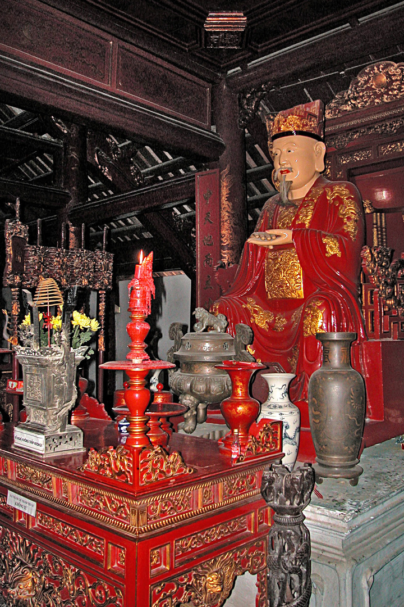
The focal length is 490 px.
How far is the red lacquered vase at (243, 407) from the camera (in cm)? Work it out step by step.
Edges: (242, 361), (242, 451)
Actual span ≈ 35.3 cm
Apparent span = 451 − 361 = 90 px
Depth = focal length × actual span ÷ apparent span = 490 × 35.3 ÷ 90 = 192.2 cm
